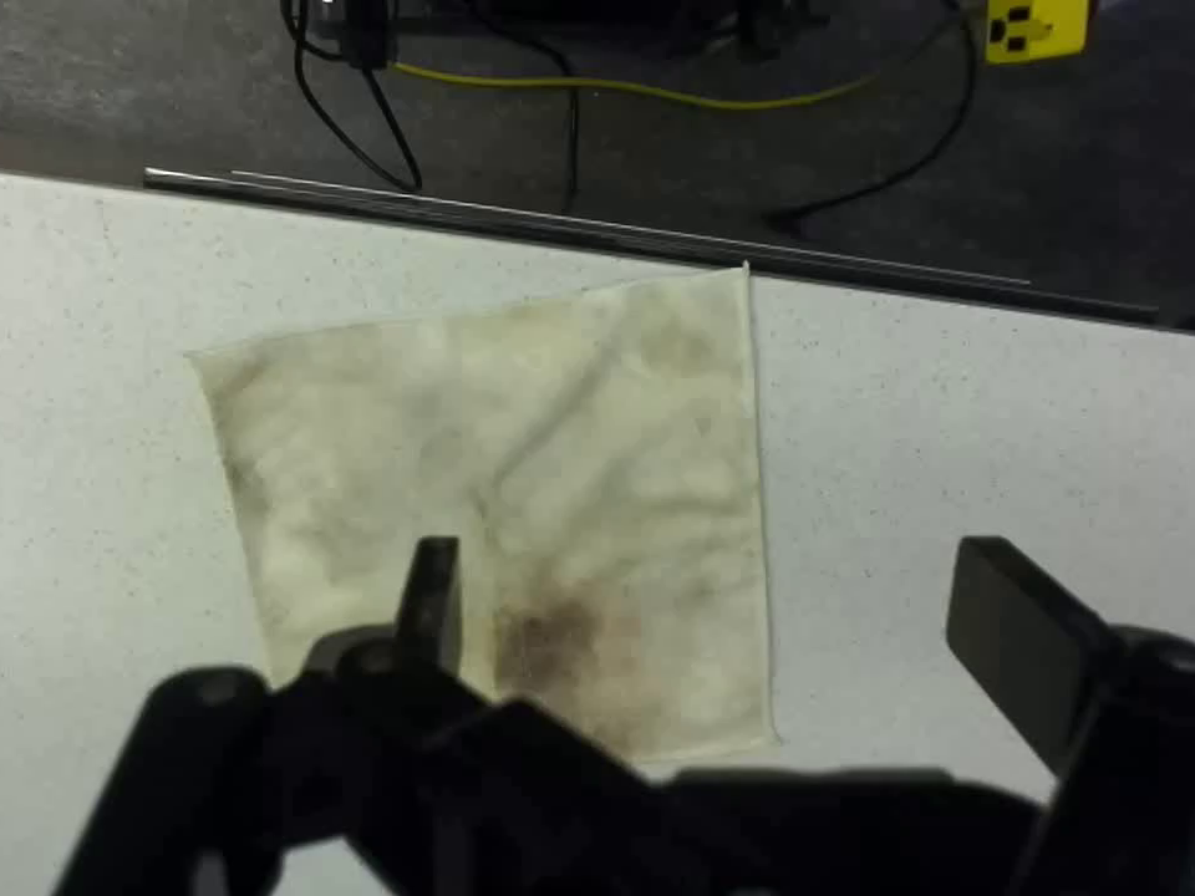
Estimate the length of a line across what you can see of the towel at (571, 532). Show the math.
Physical size ≈ 29.3 cm
Opposite edges: (248, 579), (764, 505)
Size in the image = √((764 - 248)² + (579 - 505)²) = 521 px
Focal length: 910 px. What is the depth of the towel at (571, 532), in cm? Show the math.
Distance = focal length · physical size / size in the image = 910 · 29.3 / 521 = 51.2 cm
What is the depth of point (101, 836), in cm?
8.6
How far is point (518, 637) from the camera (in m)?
0.526
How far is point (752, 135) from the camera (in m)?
1.292
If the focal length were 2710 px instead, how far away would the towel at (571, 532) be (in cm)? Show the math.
Distance = focal length · physical size / size in the image = 2710 · 29.3 / 521 = 152.4 cm
